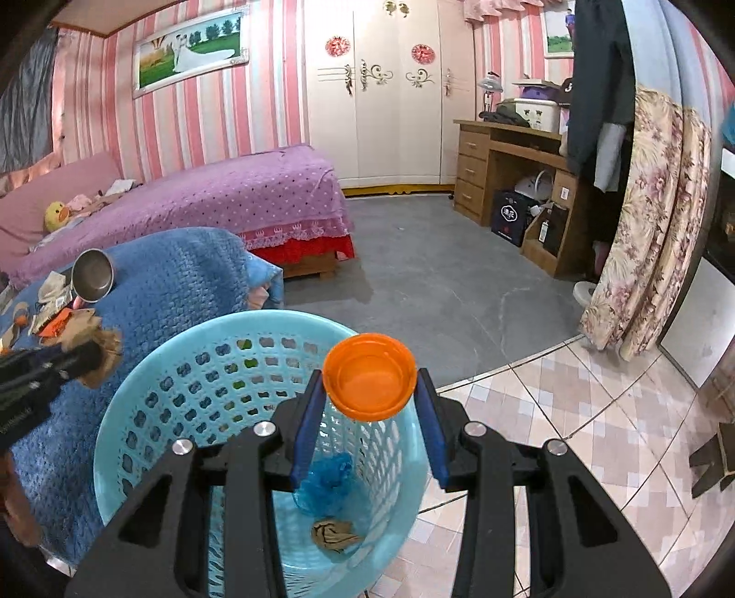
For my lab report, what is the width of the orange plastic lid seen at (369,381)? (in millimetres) Approximately 38 millimetres
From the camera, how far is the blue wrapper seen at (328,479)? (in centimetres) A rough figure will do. Approximately 29 centimetres
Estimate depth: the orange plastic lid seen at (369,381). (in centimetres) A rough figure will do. Approximately 12 centimetres
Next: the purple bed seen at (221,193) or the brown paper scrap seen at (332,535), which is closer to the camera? The brown paper scrap
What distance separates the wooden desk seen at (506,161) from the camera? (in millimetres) Approximately 1566 millimetres
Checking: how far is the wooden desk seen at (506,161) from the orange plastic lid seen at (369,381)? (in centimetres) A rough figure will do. Approximately 197 centimetres
